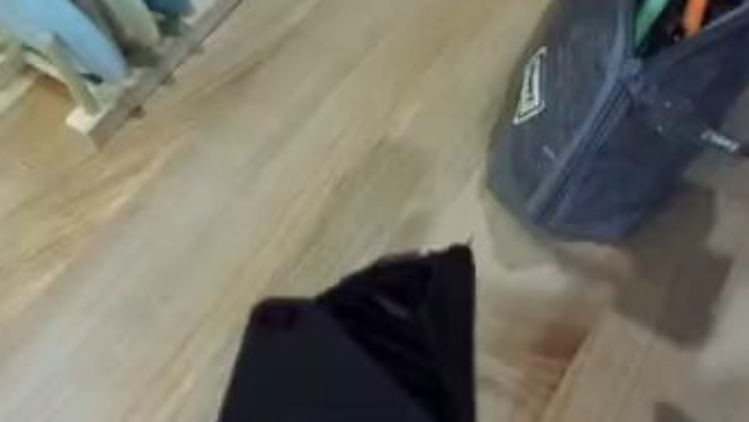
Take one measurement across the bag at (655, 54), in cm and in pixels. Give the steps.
Physical size ≈ 10.3 cm
Edges: (553, 0), (740, 99)
Apparent size = √((740 - 553)² + (99 - 0)²) = 212 px
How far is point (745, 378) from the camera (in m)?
0.378
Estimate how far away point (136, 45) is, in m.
0.419
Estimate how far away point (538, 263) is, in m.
0.400
